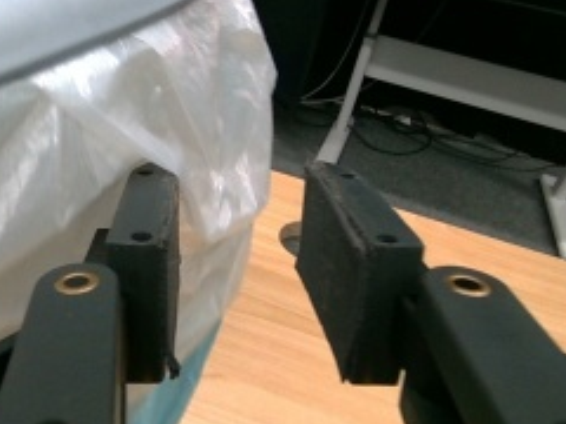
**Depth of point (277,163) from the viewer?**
1.680 m

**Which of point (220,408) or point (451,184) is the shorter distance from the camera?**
point (220,408)

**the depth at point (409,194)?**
1.710 m

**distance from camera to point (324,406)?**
0.321 m

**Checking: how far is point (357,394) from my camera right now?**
0.333 m

